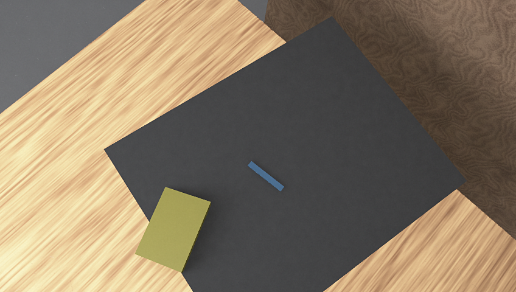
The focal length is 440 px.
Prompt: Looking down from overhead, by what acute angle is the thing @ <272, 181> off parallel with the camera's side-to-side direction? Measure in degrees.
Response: 38°

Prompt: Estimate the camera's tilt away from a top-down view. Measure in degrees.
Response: 18°

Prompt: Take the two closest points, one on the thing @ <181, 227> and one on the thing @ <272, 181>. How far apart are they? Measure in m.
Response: 0.090m

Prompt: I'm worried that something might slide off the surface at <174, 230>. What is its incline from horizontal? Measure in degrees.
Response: 18°

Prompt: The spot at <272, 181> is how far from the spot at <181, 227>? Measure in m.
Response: 0.168m

